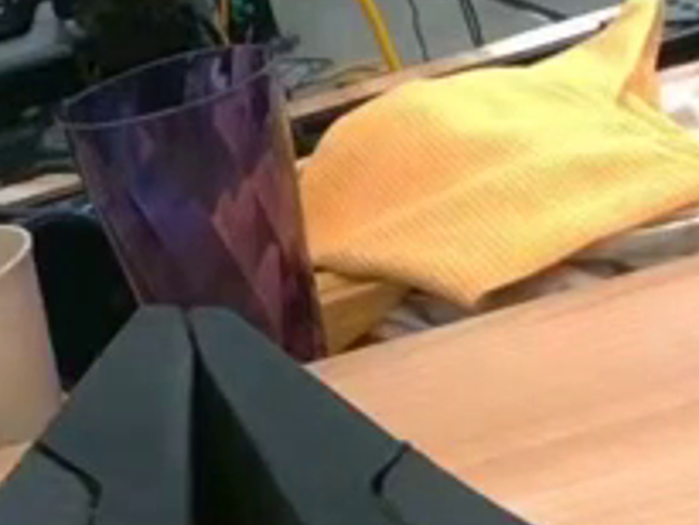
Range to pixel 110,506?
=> 67 mm
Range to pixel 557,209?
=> 486 mm
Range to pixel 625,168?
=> 503 mm
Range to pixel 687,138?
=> 537 mm
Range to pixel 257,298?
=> 438 mm
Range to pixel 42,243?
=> 563 mm
